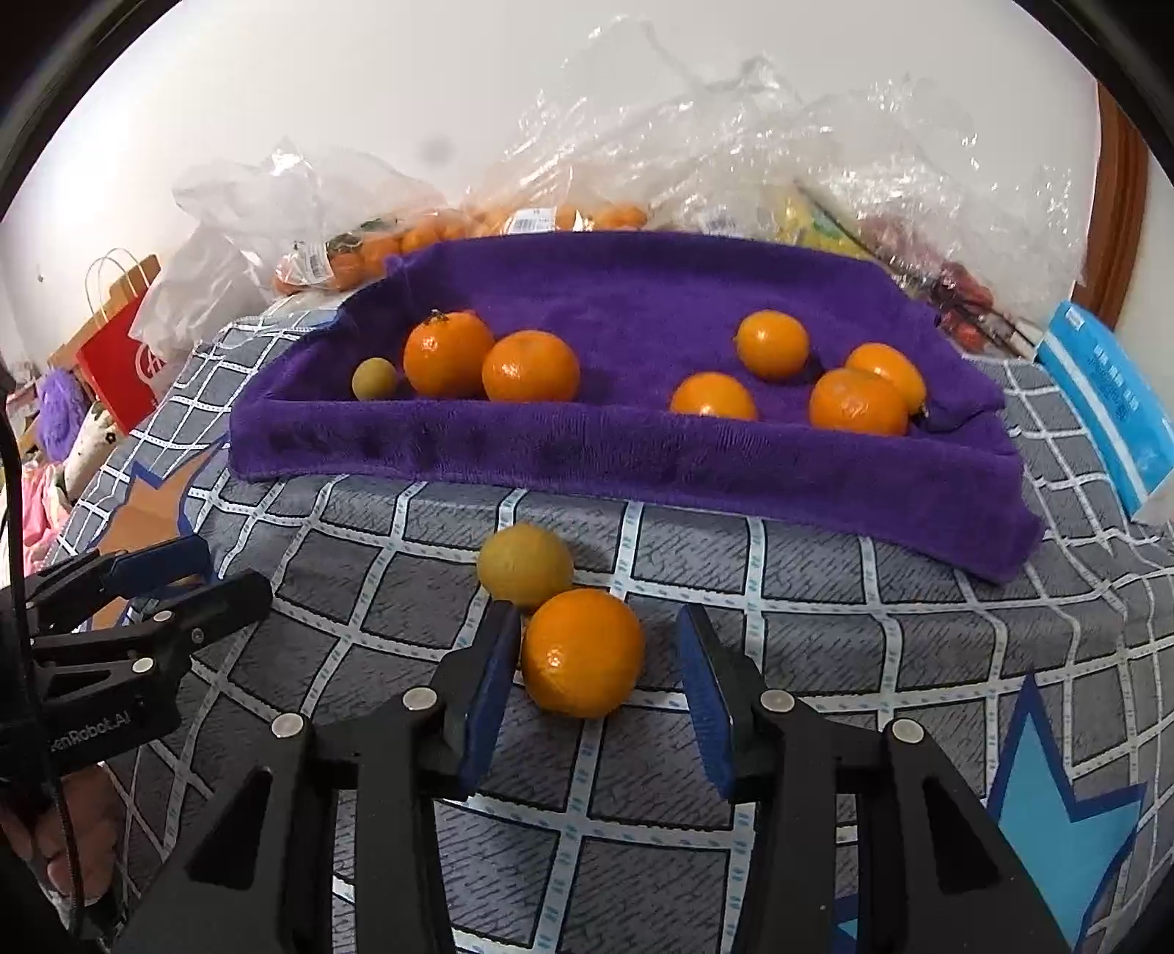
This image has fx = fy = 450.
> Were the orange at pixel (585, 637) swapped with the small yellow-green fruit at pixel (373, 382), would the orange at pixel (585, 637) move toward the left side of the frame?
yes
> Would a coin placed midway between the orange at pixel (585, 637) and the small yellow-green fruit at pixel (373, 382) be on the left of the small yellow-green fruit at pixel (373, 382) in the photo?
no
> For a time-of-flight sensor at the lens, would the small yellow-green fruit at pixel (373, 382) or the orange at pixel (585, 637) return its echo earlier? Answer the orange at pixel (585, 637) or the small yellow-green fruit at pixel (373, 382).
the orange
